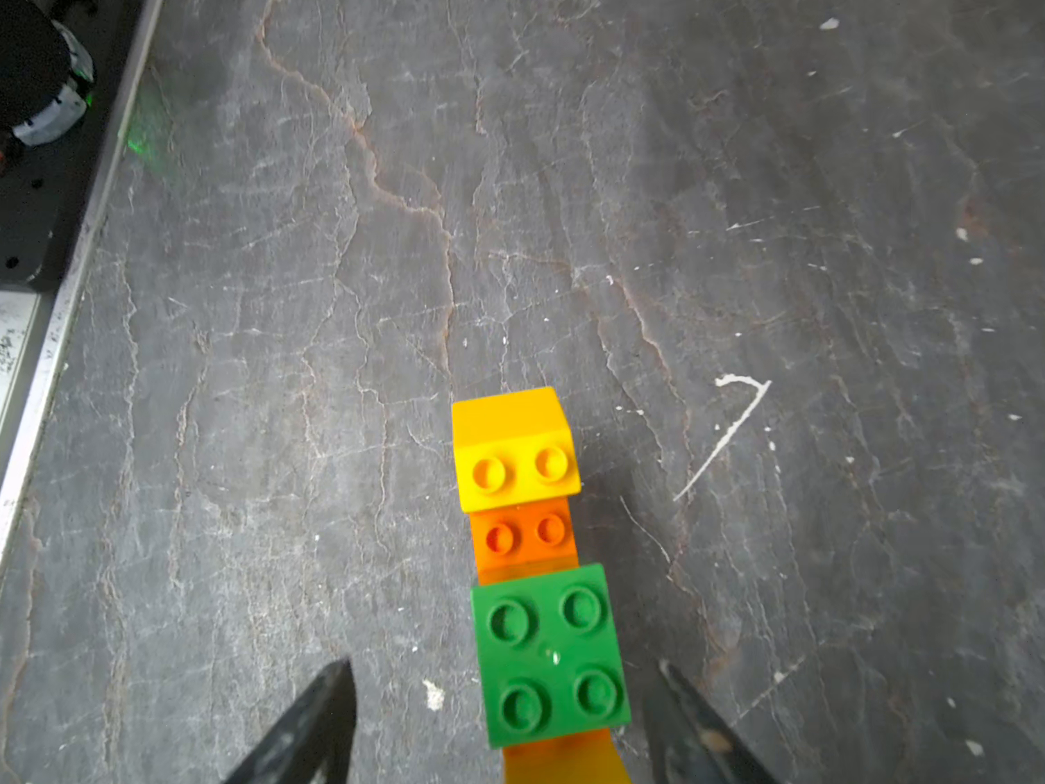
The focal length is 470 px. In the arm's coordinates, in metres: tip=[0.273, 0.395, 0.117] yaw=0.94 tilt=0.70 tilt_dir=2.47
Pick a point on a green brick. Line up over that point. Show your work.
Green brick: at (547, 644)
Spot straight below the gripper: (508, 674)
Offset right in the picture ≈ 0.009 m
Offset up in the picture ≈ 0.005 m
Picture right, in the arm's axes = (cos(yaw), sin(yaw)) = (cos(0.94), sin(0.94)) = (0.590, 0.808)
Picture up, in the arm's axes = (-sin(yaw), cos(yaw)) = (-0.808, 0.590)
Move = offset right * picture right + offset up * picture up = 0.009 * (0.590, 0.808) + 0.005 * (-0.808, 0.590) = (0.001, 0.010) m
New position = tip + move = (0.273, 0.395) + (0.001, 0.010) = (0.274, 0.405) m
Length of the move = sqrt(0.001^2 + 0.010^2) = 0.010 m
Lined up already (within 0.02 m)? 0.010 < 0.02, so yes
